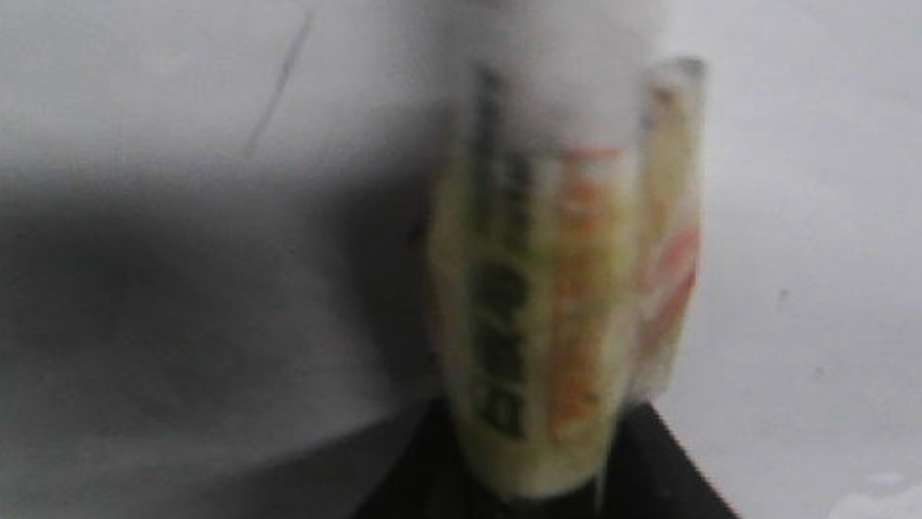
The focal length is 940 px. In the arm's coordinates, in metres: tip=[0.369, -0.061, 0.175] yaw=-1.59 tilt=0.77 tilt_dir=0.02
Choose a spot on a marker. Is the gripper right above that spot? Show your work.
Marker: pixel (569, 262)
Going straight down, the gripper lands at: (537, 471)
Error right in the picture ≈ 0.003 m
Error up in the picture ≈ 0.011 m
Picture right, in the arm's axes = (cos(yaw), sin(yaw)) = (cos(-1.59), sin(-1.59)) = (-0.019, -1.000)
Picture up, in the arm's axes = (-sin(yaw), cos(yaw)) = (1.000, -0.019)
Move = error right × picture right + error up × picture up = 0.003 × (-0.019, -1.000) + 0.011 × (1.000, -0.019) = (0.011, -0.003) m
Goal = tip + move = (0.369, -0.061) + (0.011, -0.003) = (0.380, -0.064) m
Length of the move = √(0.011² + (-0.003)²) = 0.011 m
Lined up (within 0.02 m)? 0.011 < 0.02, so yes
